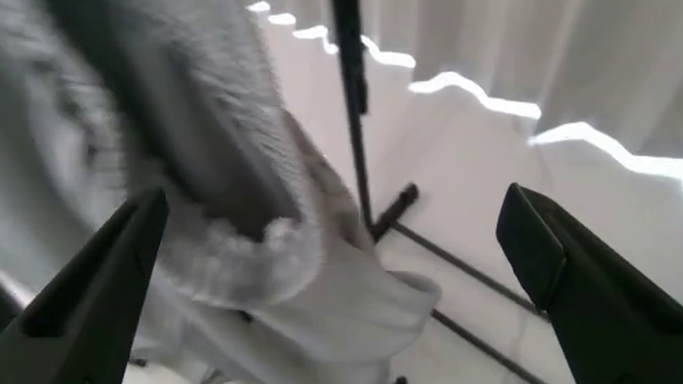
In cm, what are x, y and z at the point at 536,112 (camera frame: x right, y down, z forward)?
(54.3, -22.2, 131.8)

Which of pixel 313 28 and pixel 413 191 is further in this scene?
pixel 313 28

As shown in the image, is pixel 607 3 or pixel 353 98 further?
pixel 607 3

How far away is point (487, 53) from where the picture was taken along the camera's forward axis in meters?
1.339

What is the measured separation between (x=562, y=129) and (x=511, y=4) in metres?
0.367

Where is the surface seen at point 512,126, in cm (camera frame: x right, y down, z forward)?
(49.2, -18.9, 135.2)

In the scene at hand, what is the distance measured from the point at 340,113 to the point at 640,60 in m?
0.788

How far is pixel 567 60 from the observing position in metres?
1.167

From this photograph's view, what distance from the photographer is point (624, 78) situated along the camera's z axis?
113.2 cm

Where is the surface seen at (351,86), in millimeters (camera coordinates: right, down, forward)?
(14, -175, 756)

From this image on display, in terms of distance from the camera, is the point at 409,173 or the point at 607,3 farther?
the point at 409,173

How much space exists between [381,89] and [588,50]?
598 mm

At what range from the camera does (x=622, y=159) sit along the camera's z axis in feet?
4.058

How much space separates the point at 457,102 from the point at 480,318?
686 mm

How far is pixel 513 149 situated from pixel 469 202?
0.719ft

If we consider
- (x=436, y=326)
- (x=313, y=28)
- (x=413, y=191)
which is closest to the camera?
(x=436, y=326)

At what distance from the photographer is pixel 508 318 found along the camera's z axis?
103.1 centimetres

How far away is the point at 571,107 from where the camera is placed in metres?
1.256

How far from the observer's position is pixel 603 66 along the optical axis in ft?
3.751

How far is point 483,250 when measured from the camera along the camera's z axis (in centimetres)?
113.6

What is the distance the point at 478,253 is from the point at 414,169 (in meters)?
0.307

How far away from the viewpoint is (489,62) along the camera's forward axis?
4.444ft

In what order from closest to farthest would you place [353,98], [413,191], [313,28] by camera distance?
[353,98] → [413,191] → [313,28]
